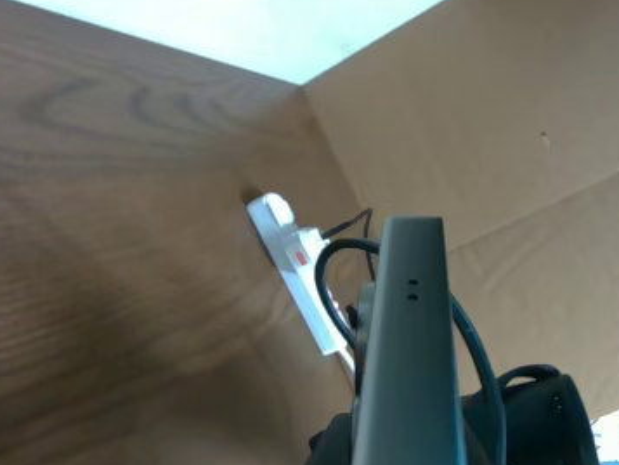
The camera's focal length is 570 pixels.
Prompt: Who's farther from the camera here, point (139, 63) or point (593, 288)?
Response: Point (593, 288)

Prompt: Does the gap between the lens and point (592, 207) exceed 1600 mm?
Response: No

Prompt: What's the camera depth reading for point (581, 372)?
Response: 967 mm

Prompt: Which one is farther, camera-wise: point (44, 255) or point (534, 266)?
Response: Point (534, 266)

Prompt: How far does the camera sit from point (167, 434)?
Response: 427 mm

